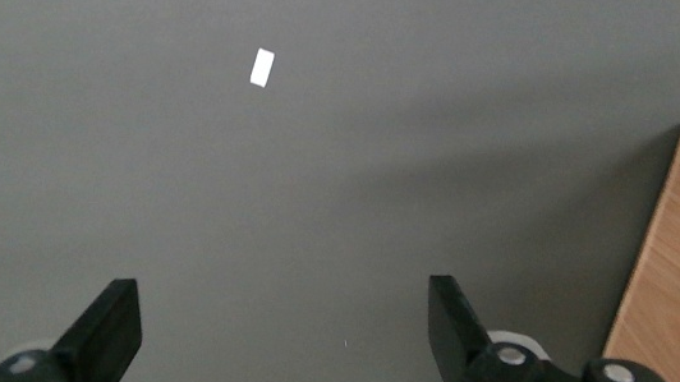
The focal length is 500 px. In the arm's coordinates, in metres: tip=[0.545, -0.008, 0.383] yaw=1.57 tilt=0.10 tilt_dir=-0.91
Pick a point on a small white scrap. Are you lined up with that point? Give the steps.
Small white scrap: pixel (263, 68)
Where the gripper would land: (330, 91)
Offset right in the picture ≈ -0.072 m
Offset up in the picture ≈ 0.025 m
Picture right, in the arm's axes = (cos(yaw), sin(yaw)) = (cos(1.57), sin(1.57)) = (0.001, 1.000)
Picture up, in the arm's axes = (-sin(yaw), cos(yaw)) = (-1.000, 0.001)
Move = offset right · picture right + offset up · picture up = -0.072 · (0.001, 1.000) + 0.025 · (-1.000, 0.001) = (-0.025, -0.072) m
New position = tip + move = (0.545, -0.008) + (-0.025, -0.072) = (0.520, -0.080) m
Distance to move = √((-0.025)² + (-0.072)²) = 0.076 m
Lined up (within 0.02 m)? 0.076 ≥ 0.02, so no
